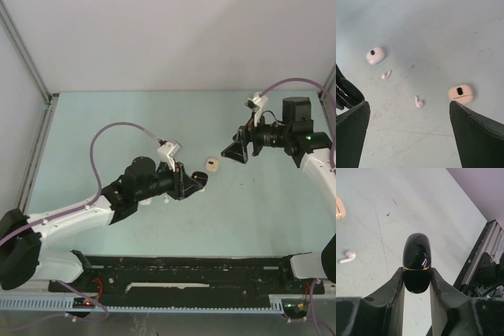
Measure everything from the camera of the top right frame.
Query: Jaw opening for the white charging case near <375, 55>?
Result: 2.2 inches
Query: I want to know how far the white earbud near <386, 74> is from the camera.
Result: 17.3 inches
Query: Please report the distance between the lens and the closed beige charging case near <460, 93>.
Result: 13.6 inches
